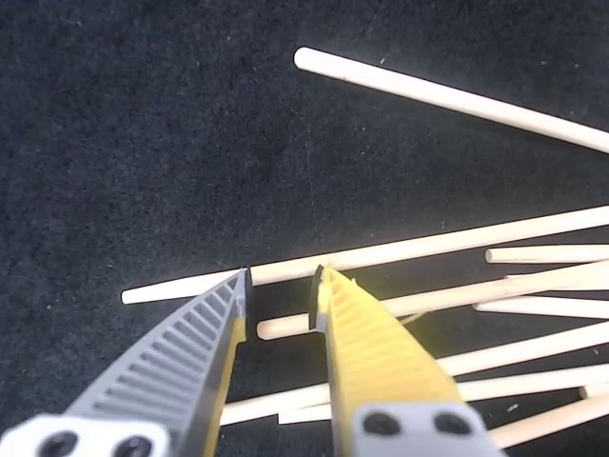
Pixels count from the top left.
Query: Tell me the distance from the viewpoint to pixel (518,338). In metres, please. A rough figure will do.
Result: roughly 0.14 metres
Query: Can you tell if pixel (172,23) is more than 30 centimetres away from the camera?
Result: no
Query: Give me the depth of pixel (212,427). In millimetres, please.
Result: roughly 88 millimetres
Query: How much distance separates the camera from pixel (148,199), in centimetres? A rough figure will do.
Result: roughly 13 centimetres
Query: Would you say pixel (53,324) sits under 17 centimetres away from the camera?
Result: yes
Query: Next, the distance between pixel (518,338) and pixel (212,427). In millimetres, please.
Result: roughly 103 millimetres
